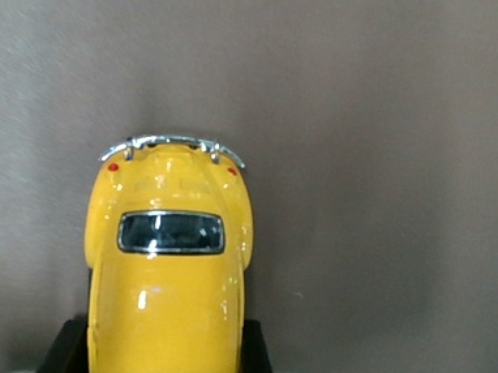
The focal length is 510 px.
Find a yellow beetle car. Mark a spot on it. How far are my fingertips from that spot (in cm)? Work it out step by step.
Where the fingertips would meet: at (161, 348), depth ~ 16.4 cm
Yellow beetle car: at (170, 215), depth ~ 12.8 cm
Forward = object depth - fingertip depth = 12.8 - 16.4 = -3.6 cm
Right of the fingertips ~ 0.5 cm
Down from the fingertips ~ -4.7 cm
Straight-line distance = sqrt(forward**2 + right**2 + down**2) = sqrt((-3.6)**2 + 0.5**2 + (-4.7)**2) = 5.9 cm
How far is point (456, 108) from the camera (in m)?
0.161
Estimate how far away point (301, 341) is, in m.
0.161
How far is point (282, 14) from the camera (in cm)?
15.4
